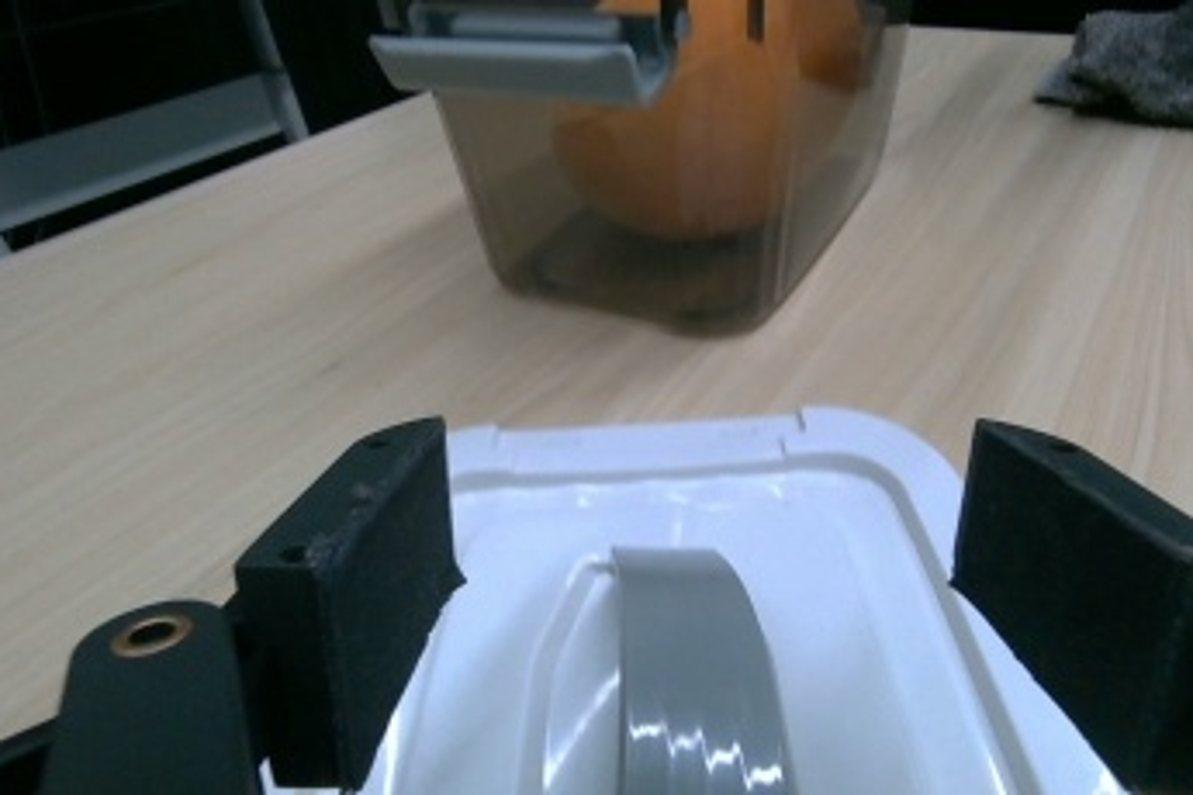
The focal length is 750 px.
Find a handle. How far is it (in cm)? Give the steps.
Position in the image: (693, 689)
Endpoints: (620, 689), (776, 689)
Size in pixels = 776 − 620 = 156 px
Real size ≈ 2.5 cm
Distance from the camera = focal length × real size / size in pixels = 750 × 2.5 / 156 = 12.0 cm
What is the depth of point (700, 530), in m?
0.195
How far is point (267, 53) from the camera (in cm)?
189.9
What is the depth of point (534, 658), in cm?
16.9
